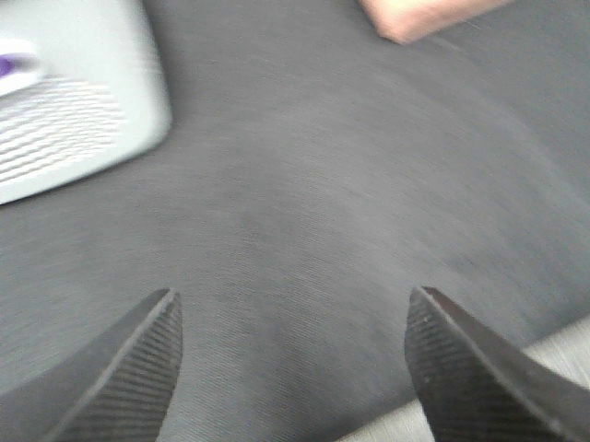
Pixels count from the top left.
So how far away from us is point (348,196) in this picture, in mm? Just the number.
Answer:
393
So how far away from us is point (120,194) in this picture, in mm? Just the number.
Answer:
407
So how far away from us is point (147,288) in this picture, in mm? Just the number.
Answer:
361
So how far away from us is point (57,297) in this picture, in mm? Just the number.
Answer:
362
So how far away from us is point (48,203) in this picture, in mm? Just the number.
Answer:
407
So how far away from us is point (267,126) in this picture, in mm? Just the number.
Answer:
437
